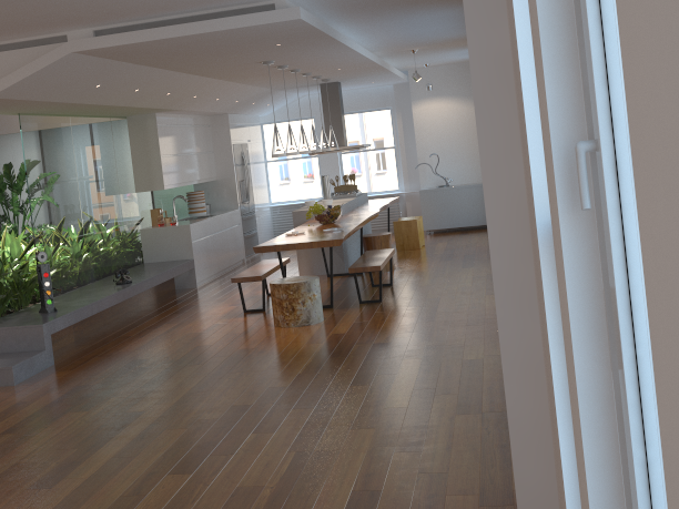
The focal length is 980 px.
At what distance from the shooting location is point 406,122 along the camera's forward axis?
55.1 ft

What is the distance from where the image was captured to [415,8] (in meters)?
8.60

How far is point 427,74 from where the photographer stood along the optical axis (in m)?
16.2

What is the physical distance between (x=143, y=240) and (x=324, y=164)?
537 centimetres

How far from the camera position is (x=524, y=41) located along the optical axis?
2385mm

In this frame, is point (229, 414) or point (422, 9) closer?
point (229, 414)

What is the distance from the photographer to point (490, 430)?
5.31 m

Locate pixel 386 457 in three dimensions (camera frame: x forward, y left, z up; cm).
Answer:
(504, -23, -101)

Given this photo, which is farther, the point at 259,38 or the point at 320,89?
the point at 320,89

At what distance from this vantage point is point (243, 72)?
1091 centimetres

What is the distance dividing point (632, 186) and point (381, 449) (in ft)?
13.4

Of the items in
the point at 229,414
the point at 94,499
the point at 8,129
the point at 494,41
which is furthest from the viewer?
the point at 8,129

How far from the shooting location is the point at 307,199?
17369 mm

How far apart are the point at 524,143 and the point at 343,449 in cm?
290

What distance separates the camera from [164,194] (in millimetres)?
13570

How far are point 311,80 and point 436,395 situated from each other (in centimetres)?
802

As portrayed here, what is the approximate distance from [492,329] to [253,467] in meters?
3.34

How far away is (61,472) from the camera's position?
5.27 m

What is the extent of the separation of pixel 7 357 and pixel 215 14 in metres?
3.30

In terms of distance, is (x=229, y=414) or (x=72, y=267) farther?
(x=72, y=267)

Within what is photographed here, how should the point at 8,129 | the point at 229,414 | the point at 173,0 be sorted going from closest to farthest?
1. the point at 229,414
2. the point at 173,0
3. the point at 8,129

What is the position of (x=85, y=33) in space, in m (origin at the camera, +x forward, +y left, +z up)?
(7.42, 1.96, 1.71)

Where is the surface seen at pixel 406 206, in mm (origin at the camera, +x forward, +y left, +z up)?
(16958, -1141, 823)
